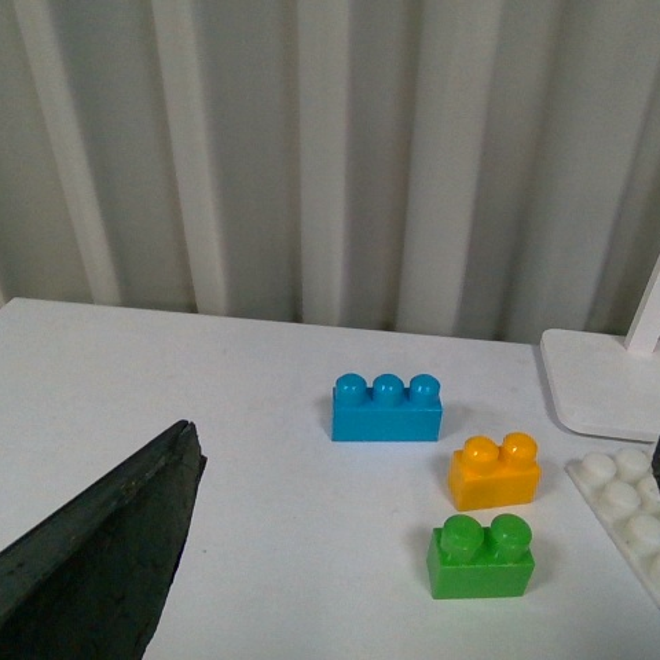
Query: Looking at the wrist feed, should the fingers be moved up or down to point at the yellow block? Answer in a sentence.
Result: Go down.
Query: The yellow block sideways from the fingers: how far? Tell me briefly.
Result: Around 8.7 cm to the right.
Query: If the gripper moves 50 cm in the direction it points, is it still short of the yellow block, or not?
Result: Nope
